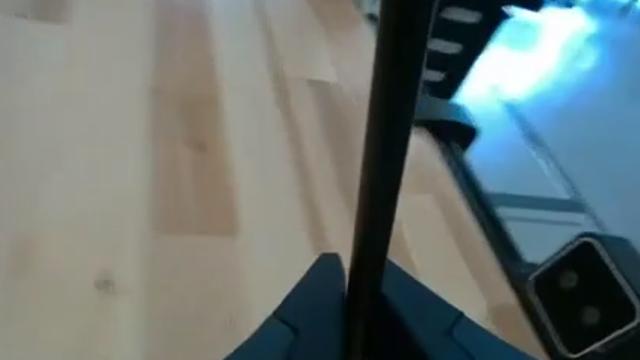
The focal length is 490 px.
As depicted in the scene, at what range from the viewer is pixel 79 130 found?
248 millimetres

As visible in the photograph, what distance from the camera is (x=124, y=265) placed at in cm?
20.1

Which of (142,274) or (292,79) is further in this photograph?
(292,79)

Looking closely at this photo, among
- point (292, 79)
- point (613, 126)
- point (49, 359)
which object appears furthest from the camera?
point (613, 126)

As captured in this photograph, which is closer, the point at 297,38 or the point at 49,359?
the point at 49,359

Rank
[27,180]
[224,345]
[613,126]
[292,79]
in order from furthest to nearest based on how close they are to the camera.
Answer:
[613,126] → [292,79] → [27,180] → [224,345]

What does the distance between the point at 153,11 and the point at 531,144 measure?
7.420 ft

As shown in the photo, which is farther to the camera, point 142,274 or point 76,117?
point 76,117

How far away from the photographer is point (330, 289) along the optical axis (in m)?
0.084

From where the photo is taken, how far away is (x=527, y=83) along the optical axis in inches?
111.54

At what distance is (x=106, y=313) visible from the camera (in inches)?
7.22

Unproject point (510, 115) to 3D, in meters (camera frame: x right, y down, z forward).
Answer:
(0.948, -0.319, 2.470)

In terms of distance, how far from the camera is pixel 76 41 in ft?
0.986

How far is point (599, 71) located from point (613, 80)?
106 millimetres

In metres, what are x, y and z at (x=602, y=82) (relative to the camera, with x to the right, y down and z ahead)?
(1.847, -0.636, 3.242)

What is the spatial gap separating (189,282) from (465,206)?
0.596 ft

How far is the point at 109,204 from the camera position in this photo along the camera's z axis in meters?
0.221

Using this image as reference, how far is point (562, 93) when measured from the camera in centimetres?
289.2

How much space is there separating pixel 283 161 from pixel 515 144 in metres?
2.195

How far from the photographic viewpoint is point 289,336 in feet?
0.220

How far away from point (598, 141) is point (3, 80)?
9.305ft

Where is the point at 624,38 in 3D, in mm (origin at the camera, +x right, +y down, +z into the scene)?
(2393, -1112, 3915)

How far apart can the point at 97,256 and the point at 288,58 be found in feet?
0.736
